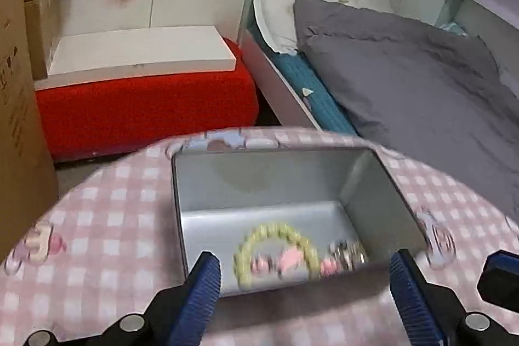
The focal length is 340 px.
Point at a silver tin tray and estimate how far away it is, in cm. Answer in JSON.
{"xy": [334, 194], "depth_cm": 27.9}
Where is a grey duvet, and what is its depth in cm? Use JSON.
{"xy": [422, 90], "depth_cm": 102.0}
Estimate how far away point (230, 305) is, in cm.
15.3
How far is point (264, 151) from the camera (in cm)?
21.6
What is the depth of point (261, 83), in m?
1.192
